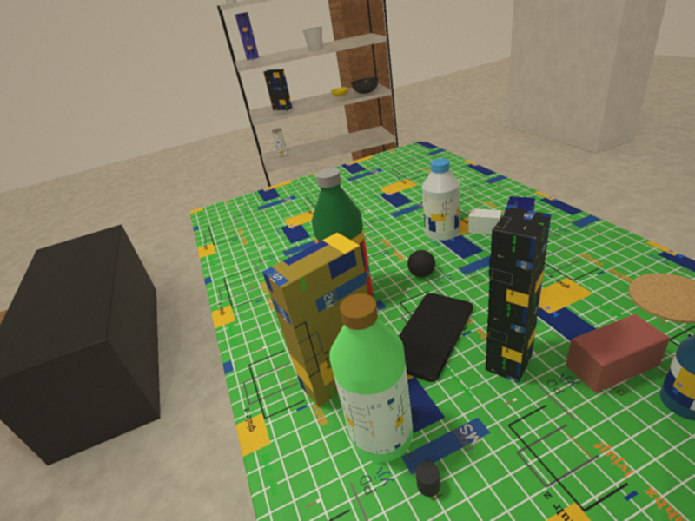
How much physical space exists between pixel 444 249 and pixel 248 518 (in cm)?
95.8

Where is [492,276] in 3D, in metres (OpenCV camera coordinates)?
(0.141, 0.016, 0.401)

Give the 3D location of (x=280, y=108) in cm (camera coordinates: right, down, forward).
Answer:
(-32.4, -73.3, 198.3)

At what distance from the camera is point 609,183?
7.665ft

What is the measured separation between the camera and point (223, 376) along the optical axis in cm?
158.4

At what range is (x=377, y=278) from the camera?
2.154ft

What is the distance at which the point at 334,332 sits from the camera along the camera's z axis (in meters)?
0.440

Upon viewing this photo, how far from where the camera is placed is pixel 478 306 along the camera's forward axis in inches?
22.34

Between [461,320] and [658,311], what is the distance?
0.236 metres

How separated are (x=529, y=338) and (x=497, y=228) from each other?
0.146m

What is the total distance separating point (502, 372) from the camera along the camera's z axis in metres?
0.464

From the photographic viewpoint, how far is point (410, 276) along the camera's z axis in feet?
2.122

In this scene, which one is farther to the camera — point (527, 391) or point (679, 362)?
point (527, 391)

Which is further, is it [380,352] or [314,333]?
[314,333]

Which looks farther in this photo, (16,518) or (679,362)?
(16,518)

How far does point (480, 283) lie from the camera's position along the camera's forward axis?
23.90 inches

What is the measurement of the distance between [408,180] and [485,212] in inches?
10.82
